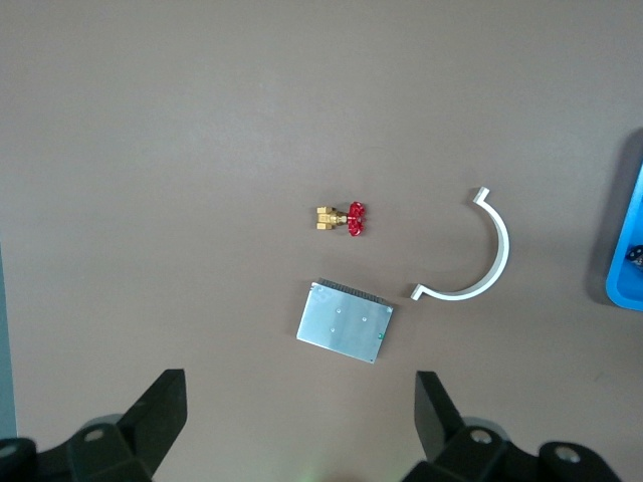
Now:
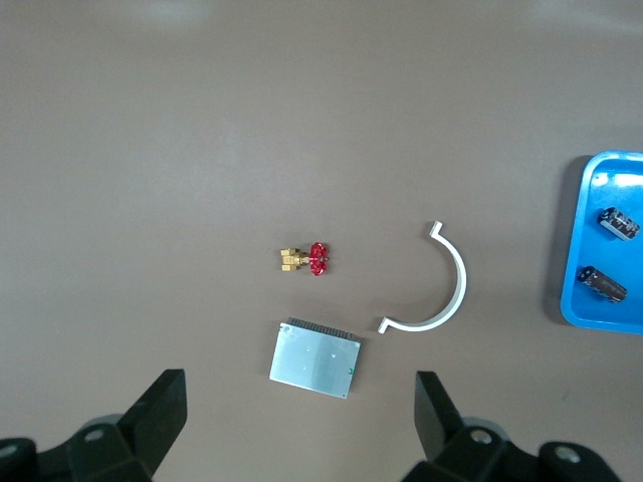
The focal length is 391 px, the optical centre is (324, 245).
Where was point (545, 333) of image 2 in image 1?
[584, 312]
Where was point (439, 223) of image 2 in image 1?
[486, 190]
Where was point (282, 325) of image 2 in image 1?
[314, 285]
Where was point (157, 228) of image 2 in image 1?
[189, 177]
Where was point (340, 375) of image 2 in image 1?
[369, 339]
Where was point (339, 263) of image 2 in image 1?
[376, 225]
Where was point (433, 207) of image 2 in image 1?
[480, 172]
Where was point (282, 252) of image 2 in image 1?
[318, 210]
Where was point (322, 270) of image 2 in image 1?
[358, 231]
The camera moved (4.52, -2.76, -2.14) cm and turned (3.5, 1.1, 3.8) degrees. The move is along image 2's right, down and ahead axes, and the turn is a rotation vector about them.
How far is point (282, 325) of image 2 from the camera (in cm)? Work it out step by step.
In image 1: (314, 285)
Lens distortion: small
With the camera's turn undone = (314, 285) rotated by (-3.5, -1.1, -3.8) degrees = (310, 310)
Shift in x = 310 - 282 = 28 px
Pixels from centre = 310 - 324 = -14 px
Depth = (focal length · move right - pixels from centre · move ahead) / shift = (391 · 4.52 - (-14) · (-2.14)) / 28 = (1767.32 - 29.96) / 28 = 1737.36 / 28 = 62.0 cm
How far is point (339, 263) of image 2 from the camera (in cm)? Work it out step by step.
In image 1: (376, 225)
Lens distortion: small
With the camera's turn undone = (376, 225) rotated by (-3.5, -1.1, -3.8) degrees = (368, 246)
Shift in x = 368 - 339 = 29 px
Pixels from centre = 368 - 324 = 44 px
Depth = (focal length · move right - pixels from centre · move ahead) / shift = (391 · 4.52 - 44 · (-2.14)) / 29 = (1767.32 - (-94.16)) / 29 = 1861.48 / 29 = 64.2 cm
